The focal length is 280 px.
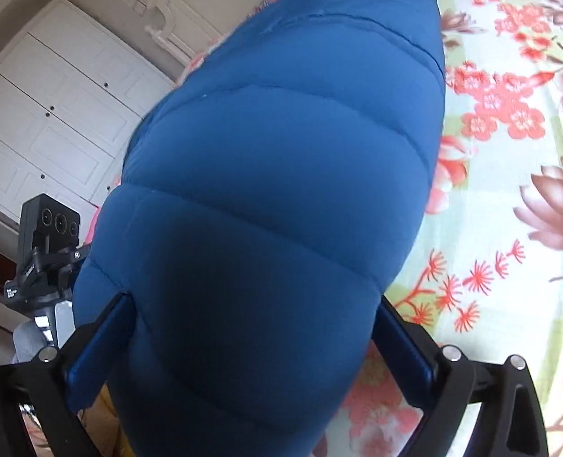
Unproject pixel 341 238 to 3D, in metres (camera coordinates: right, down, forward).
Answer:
(0.019, 0.003, 0.088)

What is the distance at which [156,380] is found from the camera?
82mm

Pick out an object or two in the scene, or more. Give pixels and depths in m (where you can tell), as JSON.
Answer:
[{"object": "stand", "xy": [50, 228], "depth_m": 0.226}, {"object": "white wardrobe", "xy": [41, 116], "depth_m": 1.357}, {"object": "floral bedsheet", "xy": [520, 147]}]

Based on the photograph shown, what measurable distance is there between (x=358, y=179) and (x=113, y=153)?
226.8 centimetres

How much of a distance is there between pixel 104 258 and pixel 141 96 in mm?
2374

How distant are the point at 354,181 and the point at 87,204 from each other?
87.89 inches

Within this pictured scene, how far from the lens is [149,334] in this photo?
0.087m

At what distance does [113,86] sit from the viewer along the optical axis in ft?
5.656

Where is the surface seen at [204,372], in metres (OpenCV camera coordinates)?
(-0.024, 0.048, 0.080)

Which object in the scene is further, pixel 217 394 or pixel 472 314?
pixel 472 314

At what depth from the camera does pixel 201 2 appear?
3.675 ft

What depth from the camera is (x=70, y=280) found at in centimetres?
19.2

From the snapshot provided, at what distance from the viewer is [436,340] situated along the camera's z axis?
4.55 inches

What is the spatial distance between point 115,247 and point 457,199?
7.10 inches

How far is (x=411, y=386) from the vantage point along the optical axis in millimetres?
73

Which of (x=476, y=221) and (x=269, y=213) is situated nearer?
(x=269, y=213)

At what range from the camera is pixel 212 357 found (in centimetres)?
8.1

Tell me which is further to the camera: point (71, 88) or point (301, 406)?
point (71, 88)
